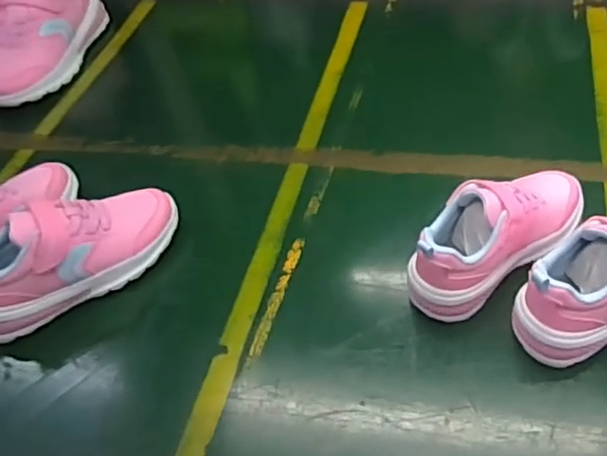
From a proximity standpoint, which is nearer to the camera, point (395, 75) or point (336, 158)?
point (336, 158)

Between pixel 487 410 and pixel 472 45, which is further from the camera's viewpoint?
pixel 472 45

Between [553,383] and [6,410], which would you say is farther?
[6,410]

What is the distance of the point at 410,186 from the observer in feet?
2.330

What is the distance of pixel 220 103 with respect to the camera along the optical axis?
123.3 centimetres

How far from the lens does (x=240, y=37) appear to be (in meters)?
1.107

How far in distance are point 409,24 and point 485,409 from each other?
2.247 ft

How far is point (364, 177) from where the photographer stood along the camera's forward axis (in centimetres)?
70.6

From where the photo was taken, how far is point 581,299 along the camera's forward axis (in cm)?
45.0

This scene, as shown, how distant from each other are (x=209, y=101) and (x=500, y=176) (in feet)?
2.371

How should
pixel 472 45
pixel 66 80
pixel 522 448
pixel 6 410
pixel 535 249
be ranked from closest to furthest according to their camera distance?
1. pixel 522 448
2. pixel 535 249
3. pixel 6 410
4. pixel 66 80
5. pixel 472 45

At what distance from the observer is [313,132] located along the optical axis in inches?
29.42

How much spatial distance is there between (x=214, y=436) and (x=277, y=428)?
0.175 feet

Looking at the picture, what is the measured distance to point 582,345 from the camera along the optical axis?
0.481 meters

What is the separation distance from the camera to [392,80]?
3.373ft

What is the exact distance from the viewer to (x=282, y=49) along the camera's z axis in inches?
44.63

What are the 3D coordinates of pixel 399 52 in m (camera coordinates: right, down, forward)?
(0.163, -0.297, 1.004)

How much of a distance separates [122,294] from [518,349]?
0.400 metres

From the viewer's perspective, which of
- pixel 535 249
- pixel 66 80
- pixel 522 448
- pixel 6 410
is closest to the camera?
pixel 522 448

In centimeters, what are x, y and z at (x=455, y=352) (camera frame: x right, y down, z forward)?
(13.5, 10.9, 53.4)

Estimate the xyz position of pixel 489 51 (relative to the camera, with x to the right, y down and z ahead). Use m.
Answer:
(0.319, -0.303, 0.995)

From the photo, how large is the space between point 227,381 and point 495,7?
2.389ft

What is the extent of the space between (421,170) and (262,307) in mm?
230
